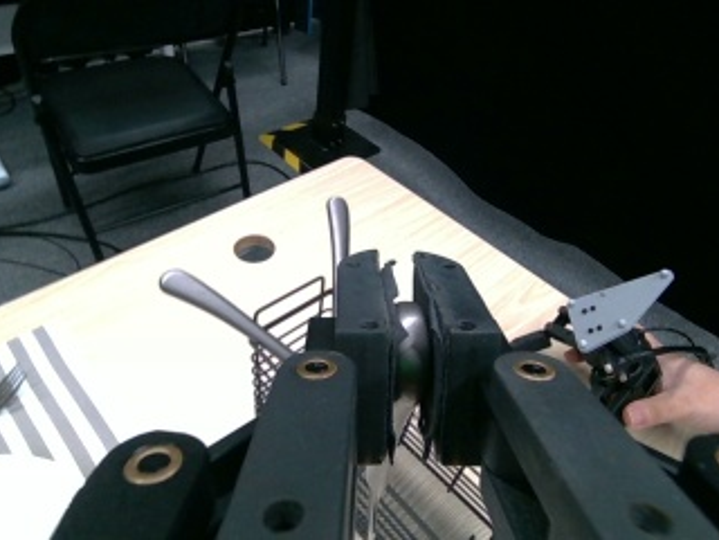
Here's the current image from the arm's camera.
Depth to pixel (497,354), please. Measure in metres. ~0.08 m
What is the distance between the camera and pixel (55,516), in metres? ~0.34 m
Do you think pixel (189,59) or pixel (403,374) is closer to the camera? pixel (403,374)
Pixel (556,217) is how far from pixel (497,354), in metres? ~1.45 m
